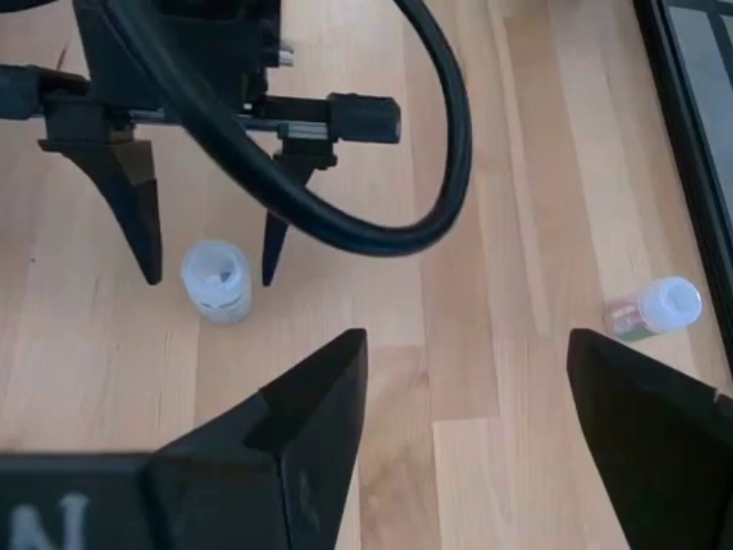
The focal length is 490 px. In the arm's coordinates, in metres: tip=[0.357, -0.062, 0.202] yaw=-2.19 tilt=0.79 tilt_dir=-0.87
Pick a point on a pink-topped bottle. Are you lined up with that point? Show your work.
Pink-topped bottle: at (654, 306)
Going straight down, the gripper lands at: (351, 432)
Gap right in the image ≈ 0.189 m
Gap up in the image ≈ 0.079 m
Image right, in the arm's axes = (cos(yaw), sin(yaw)) = (cos(-2.19), sin(-2.19)) = (-0.580, -0.814)
Image up, in the arm's axes = (-sin(yaw), cos(yaw)) = (0.814, -0.580)
Move = gap right × image right + gap up × image up = 0.189 × (-0.580, -0.814) + 0.079 × (0.814, -0.580) = (-0.045, -0.200) m
Goal = tip + move = (0.357, -0.062) + (-0.045, -0.200) = (0.312, -0.262) m
Distance to move = √((-0.045)² + (-0.200)²) = 0.205 m
Lined up (within 0.02 m)? 0.205 ≥ 0.02, so no
